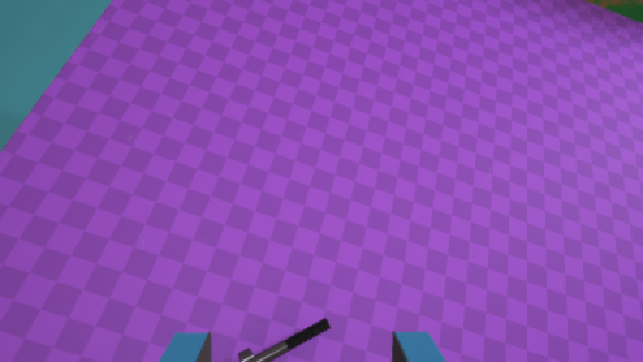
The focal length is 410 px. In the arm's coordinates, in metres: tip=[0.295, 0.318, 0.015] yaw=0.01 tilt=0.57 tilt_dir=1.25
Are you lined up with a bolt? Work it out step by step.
Bolt: at (277, 350)
Going straight down, the gripper lands at: (275, 356)
Error right in the picture ≈ 0.001 m
Error up in the picture ≈ 0.002 m
Picture right, in the arm's axes = (cos(yaw), sin(yaw)) = (cos(0.01), sin(0.01)) = (1.000, 0.010)
Picture up, in the arm's axes = (-sin(yaw), cos(yaw)) = (-0.010, 1.000)
Move = error right × picture right + error up × picture up = 0.001 × (1.000, 0.010) + 0.002 × (-0.010, 1.000) = (0.001, 0.002) m
Target = tip + move = (0.295, 0.318) + (0.001, 0.002) = (0.296, 0.320) m
Length of the move = √(0.001² + 0.002²) = 0.002 m
Lined up (within 0.02 m)? 0.002 < 0.02, so yes
